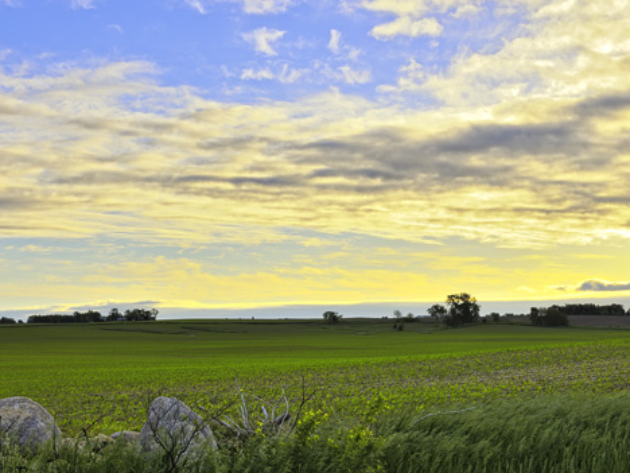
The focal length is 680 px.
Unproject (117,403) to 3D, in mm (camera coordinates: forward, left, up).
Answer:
(26968, 7694, -6593)

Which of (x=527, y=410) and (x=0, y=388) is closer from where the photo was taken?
(x=527, y=410)

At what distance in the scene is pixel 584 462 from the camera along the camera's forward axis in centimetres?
781

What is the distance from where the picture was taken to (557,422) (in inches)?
343

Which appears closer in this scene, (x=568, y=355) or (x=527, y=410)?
(x=527, y=410)

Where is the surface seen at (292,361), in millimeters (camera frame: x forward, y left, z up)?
(51119, 1619, -9539)

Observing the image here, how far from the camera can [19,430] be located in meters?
7.24

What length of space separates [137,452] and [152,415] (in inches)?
26.5

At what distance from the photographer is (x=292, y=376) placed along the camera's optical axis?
38.7 metres

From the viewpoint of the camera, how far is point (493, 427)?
8520mm

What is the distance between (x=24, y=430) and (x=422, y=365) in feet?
124

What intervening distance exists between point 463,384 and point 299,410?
2250cm

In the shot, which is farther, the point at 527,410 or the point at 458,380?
the point at 458,380

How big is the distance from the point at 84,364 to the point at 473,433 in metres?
47.4

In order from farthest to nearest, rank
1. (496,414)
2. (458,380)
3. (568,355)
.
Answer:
1. (568,355)
2. (458,380)
3. (496,414)

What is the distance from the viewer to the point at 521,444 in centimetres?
794

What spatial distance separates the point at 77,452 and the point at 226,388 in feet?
88.7

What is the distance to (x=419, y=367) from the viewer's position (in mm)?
42078

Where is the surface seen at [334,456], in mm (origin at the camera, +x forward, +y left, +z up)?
(6794, -205, -2243)

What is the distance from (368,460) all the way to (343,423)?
0.89m

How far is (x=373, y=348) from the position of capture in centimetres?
6973

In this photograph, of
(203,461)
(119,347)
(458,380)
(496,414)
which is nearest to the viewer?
(203,461)

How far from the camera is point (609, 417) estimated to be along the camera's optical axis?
9.45 metres
